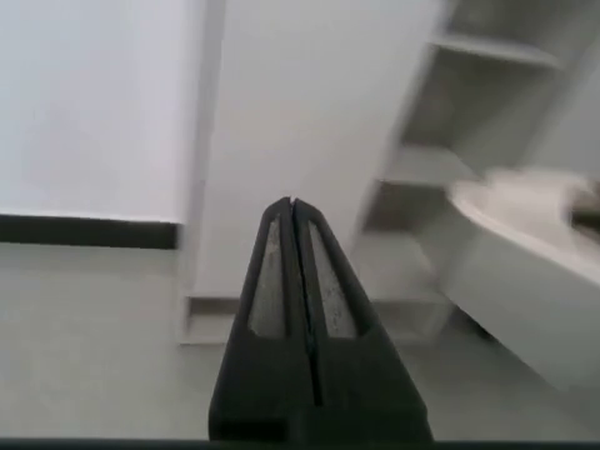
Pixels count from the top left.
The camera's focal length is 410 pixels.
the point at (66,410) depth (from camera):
53.0 cm
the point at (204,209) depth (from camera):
49.1 cm
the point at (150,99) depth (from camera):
63.1 cm
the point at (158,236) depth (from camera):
77.4 cm
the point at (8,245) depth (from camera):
70.0 cm
